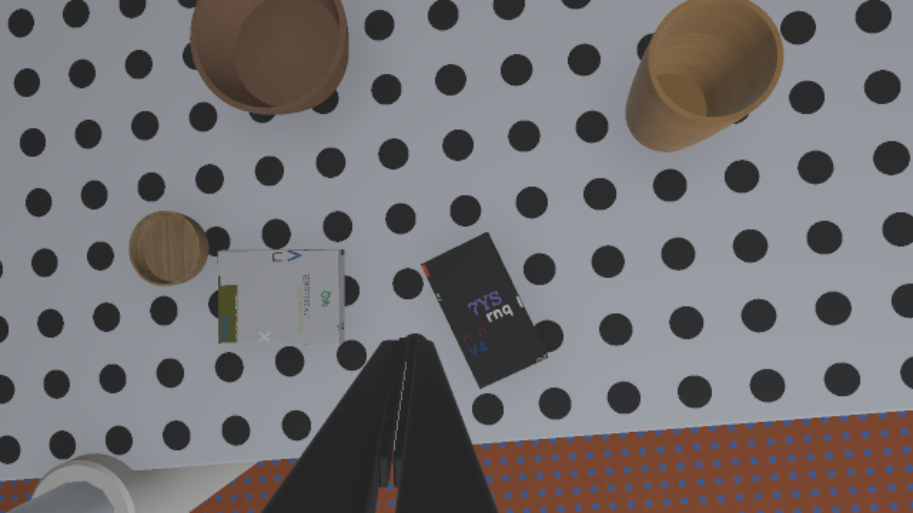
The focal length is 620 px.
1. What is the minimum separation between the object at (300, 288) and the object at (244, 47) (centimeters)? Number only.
9.8
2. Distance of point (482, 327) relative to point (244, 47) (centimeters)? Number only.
27.9
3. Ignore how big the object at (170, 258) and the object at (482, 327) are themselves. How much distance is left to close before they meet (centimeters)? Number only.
17.0
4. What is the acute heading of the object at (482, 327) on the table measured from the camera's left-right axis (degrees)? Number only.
64
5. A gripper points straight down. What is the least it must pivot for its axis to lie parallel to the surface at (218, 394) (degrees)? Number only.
90
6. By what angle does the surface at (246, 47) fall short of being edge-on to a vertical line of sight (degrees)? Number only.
90
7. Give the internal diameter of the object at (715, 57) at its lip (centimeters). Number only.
6.3
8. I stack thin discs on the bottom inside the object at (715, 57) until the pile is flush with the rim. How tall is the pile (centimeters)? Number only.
11.5
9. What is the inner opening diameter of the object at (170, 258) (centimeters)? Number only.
5.4
